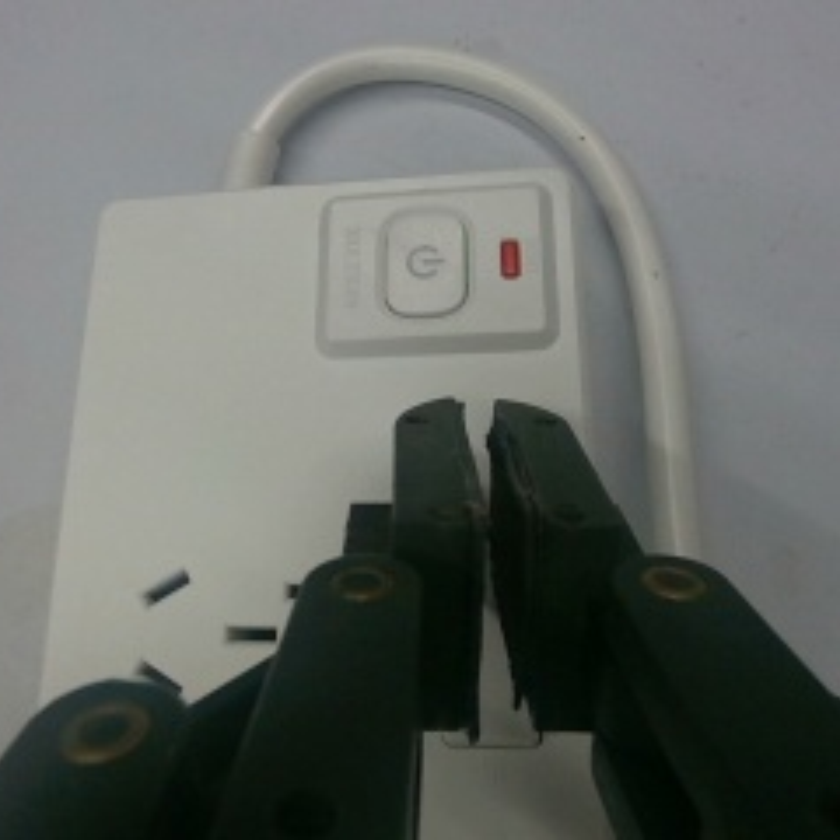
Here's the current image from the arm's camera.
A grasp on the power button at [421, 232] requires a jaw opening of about 14 millimeters.
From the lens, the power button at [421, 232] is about 126 millimeters away.
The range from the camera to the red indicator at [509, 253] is 122 millimeters.
